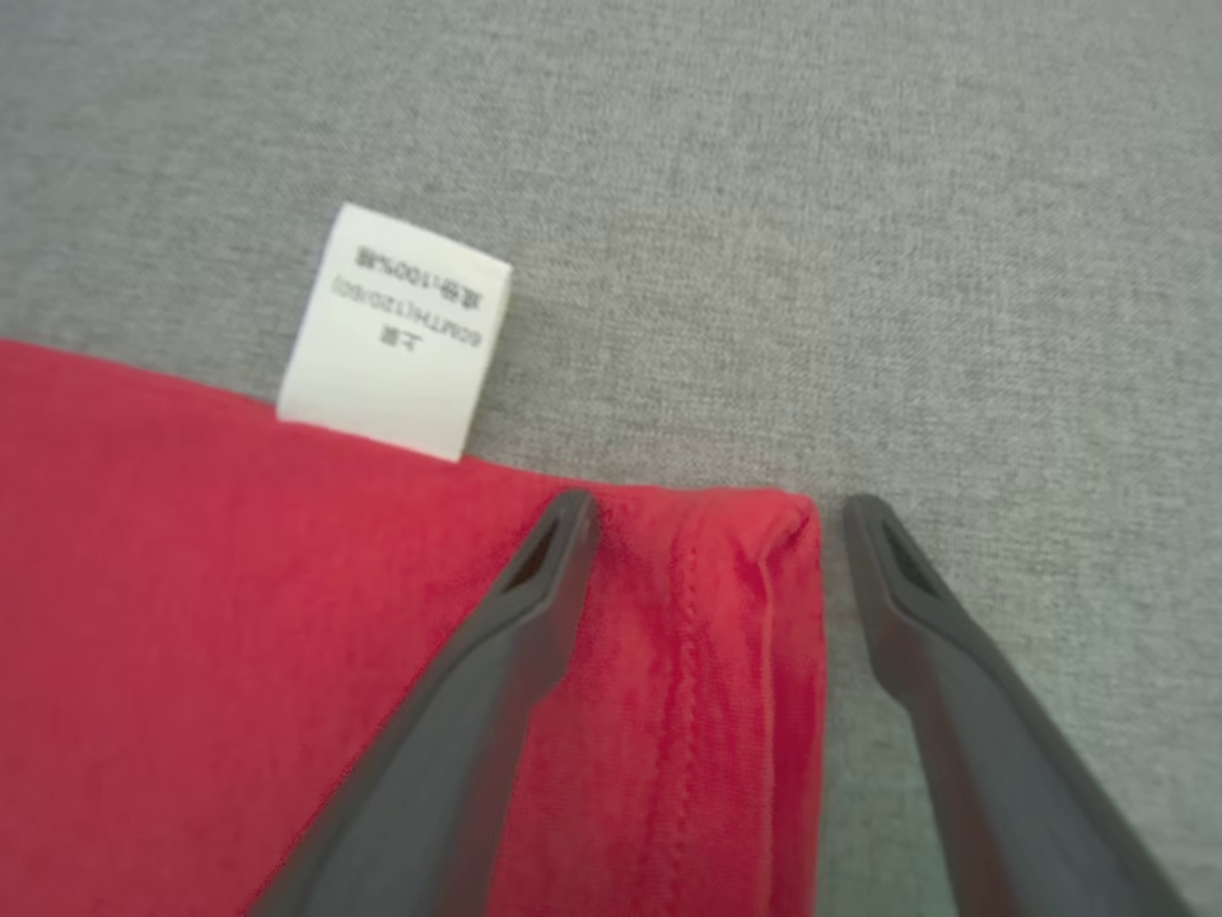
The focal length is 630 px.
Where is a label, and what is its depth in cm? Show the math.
Position in the image: (369, 386)
Edge pixels: (366, 438), (428, 231)
Span in pixels = √((428 − 366)² + (438 − 231)²) = 216 px
True span ≈ 3.2 cm
Distance = focal length × true span / span in pixels = 630 × 3.2 / 216 = 9.3 cm
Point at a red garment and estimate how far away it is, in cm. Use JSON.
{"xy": [189, 575], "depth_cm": 8.7}
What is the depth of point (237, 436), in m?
0.093
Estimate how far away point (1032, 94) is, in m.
0.128
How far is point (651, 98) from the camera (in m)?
0.121
